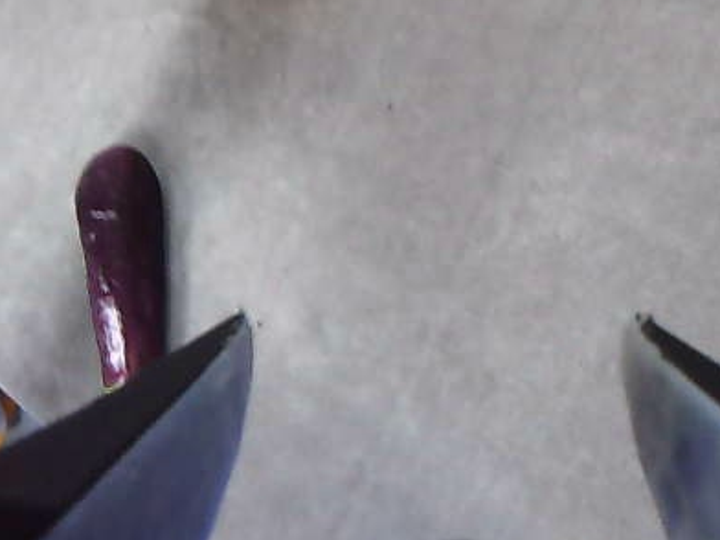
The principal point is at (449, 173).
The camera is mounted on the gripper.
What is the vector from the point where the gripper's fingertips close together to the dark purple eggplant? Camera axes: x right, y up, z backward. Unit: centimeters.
[-18.1, -2.2, -32.3]

